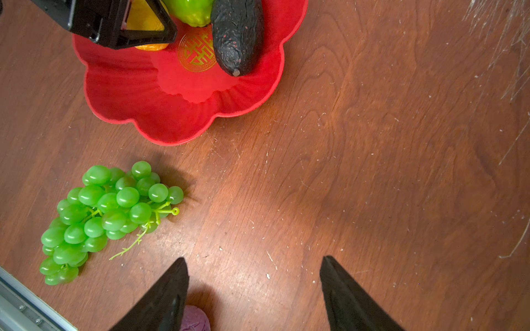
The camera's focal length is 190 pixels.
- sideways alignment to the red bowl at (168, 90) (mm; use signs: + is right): -108
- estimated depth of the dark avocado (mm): 176
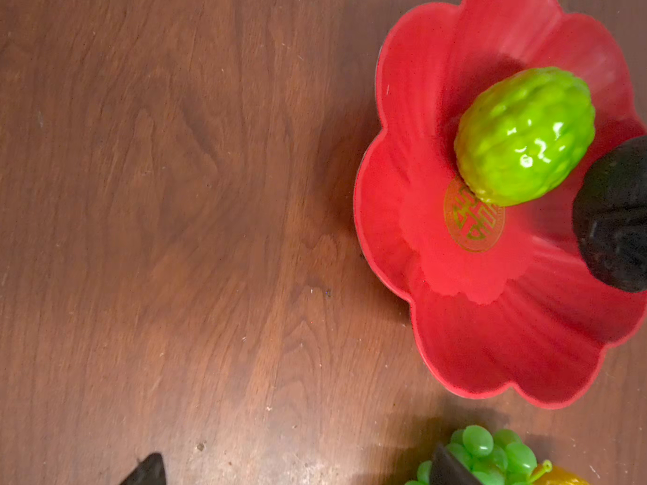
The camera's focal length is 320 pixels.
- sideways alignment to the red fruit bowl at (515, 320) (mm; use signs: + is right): 165
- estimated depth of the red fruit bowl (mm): 239
